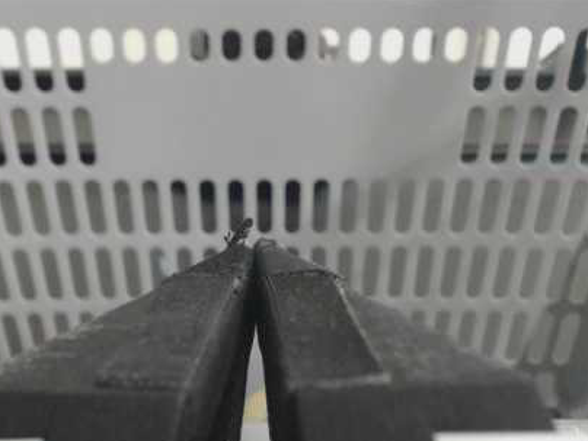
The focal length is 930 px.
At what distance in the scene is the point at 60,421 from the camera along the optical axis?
0.255ft

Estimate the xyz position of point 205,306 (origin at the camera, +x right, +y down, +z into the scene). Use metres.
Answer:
(-0.012, 0.011, 0.121)

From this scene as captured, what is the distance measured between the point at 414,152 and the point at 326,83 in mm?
60

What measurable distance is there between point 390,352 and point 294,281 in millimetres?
39

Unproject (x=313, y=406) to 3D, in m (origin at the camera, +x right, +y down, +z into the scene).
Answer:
(0.002, 0.016, 0.079)

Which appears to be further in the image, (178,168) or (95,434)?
(178,168)

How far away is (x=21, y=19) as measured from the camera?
1.304ft

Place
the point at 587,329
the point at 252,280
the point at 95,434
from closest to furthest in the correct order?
the point at 95,434 → the point at 252,280 → the point at 587,329

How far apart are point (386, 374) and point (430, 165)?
0.39 metres

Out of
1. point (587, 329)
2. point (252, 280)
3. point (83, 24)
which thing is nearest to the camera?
point (252, 280)

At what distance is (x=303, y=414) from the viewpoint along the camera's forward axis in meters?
0.08

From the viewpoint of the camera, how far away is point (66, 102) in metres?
0.43

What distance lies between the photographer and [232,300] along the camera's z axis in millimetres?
127

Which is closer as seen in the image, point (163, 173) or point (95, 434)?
point (95, 434)

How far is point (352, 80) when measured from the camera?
43.3 centimetres

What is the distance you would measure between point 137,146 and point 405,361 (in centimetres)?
36.9

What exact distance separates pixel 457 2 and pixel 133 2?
0.14 metres

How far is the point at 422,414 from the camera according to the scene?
0.255 feet

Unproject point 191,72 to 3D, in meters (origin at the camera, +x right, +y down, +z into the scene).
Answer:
(-0.047, -0.068, 0.423)

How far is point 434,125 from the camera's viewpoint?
0.45 metres

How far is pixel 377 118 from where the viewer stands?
44.6 centimetres

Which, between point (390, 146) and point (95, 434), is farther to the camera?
point (390, 146)
